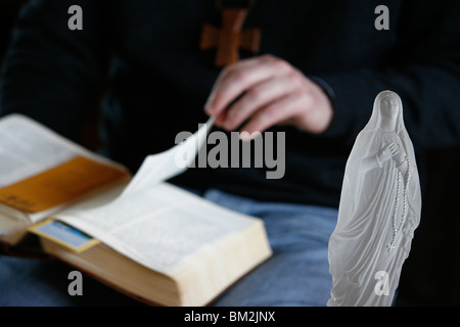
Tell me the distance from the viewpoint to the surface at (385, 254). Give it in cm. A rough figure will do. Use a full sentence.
Relative to the camera, the surface at (385, 254) sits at a depth of 56cm.

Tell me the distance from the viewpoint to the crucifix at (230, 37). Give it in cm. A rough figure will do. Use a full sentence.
Relative to the camera, the crucifix at (230, 37) sits at a depth of 96cm.

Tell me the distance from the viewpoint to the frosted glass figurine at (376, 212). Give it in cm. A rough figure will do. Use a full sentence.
Relative to the camera, the frosted glass figurine at (376, 212) sits at a depth of 55cm.

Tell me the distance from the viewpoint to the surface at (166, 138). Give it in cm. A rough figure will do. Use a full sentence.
Relative to the camera, the surface at (166, 138) sits at a depth of 102cm.

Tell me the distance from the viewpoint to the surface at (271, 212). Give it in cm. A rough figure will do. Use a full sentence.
Relative to the camera, the surface at (271, 212) sits at a depth of 92cm.

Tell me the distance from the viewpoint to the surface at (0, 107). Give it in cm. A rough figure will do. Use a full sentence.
Relative to the camera, the surface at (0, 107) sits at a depth of 100cm.

